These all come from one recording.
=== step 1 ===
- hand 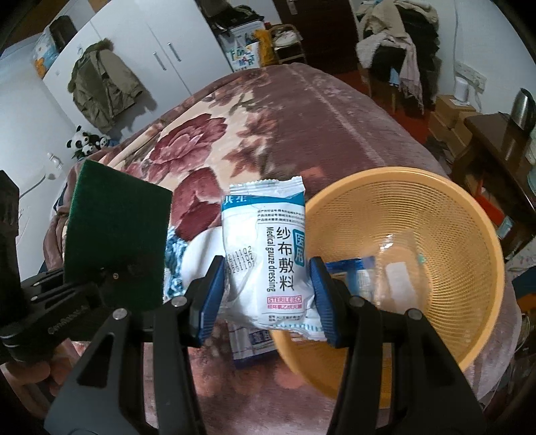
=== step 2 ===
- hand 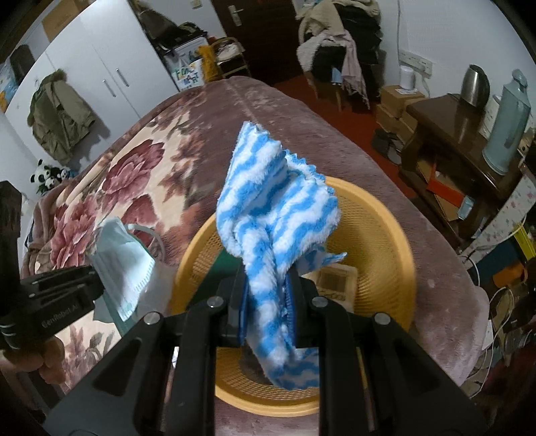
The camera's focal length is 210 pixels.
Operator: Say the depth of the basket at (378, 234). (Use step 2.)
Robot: I'd say 191 millimeters.
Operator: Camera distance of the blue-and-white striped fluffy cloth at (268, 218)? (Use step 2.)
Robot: Approximately 115 millimeters.
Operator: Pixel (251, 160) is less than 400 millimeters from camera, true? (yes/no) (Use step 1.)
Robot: No.
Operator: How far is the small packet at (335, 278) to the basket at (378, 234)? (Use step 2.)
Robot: They're about 75 millimeters apart.
